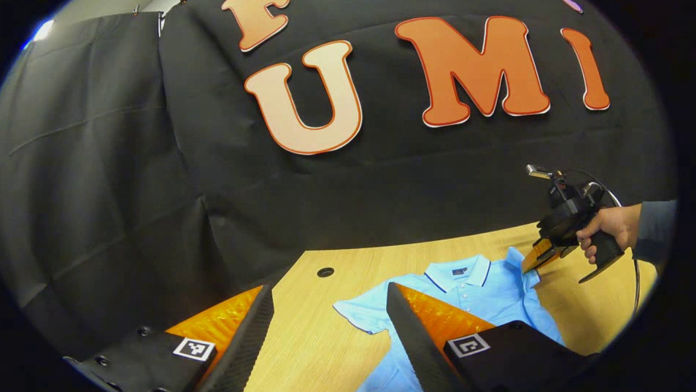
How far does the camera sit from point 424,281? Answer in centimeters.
roughly 53.1 cm
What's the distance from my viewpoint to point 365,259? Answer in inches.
roughly 28.3 in
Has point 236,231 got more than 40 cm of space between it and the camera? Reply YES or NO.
YES
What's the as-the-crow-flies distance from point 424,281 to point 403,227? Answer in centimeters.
roughly 23.5 cm
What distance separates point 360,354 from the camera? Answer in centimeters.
roughly 35.4 cm
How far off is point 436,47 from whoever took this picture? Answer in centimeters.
roughly 43.8 cm
